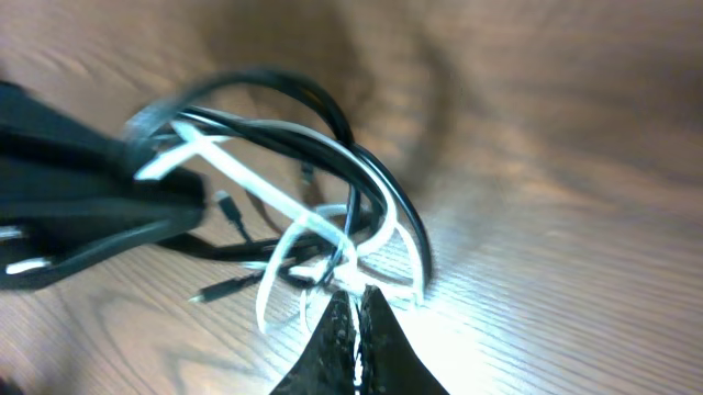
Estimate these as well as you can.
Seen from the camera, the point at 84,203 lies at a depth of 0.120 m.
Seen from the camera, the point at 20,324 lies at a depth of 0.415 m.
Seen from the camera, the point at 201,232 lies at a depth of 0.290 m.
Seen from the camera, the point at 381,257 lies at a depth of 0.224 m.
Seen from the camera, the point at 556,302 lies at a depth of 0.183 m.
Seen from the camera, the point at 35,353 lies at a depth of 0.400 m.
